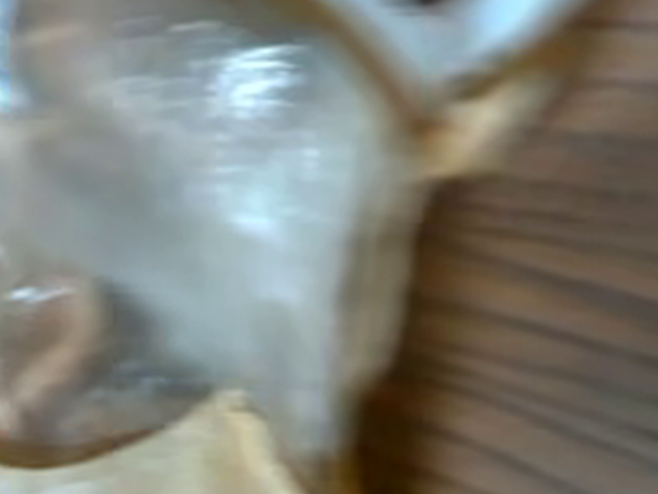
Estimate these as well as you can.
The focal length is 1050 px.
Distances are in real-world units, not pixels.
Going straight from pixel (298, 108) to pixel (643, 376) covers 7.3cm.
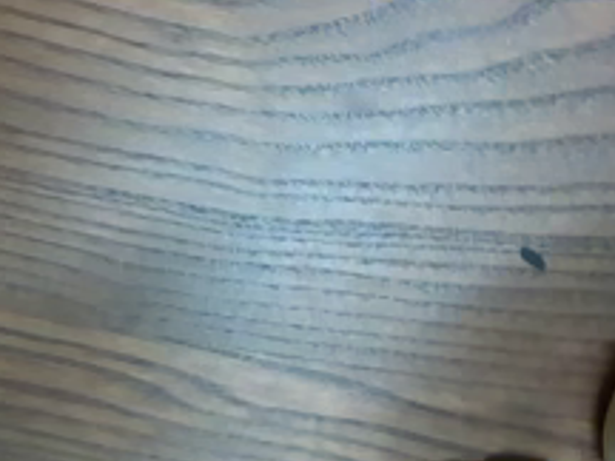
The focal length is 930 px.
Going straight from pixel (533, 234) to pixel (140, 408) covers 12.4cm.
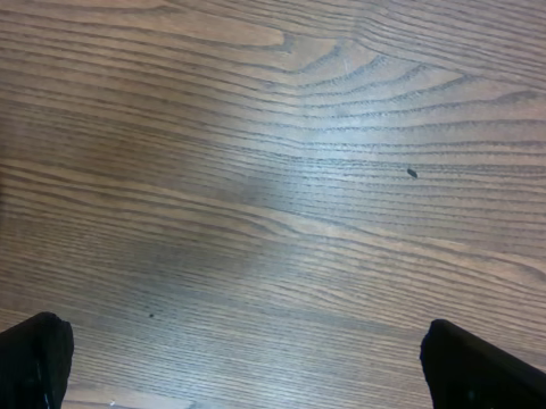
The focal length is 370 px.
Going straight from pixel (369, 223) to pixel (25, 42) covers 27.0cm.
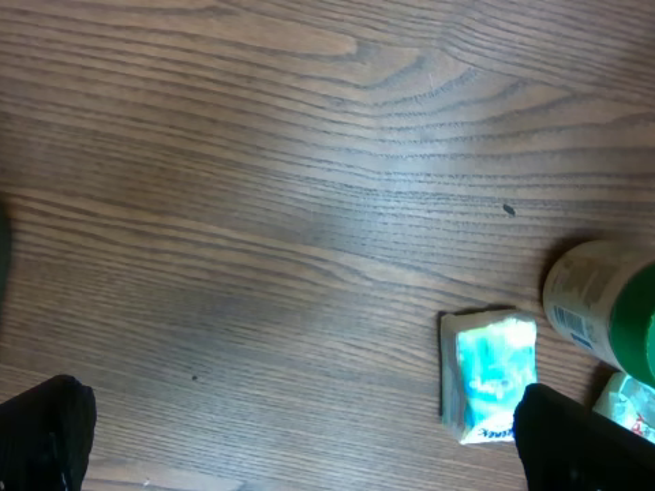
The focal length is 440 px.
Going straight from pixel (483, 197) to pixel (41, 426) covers 25.1cm.
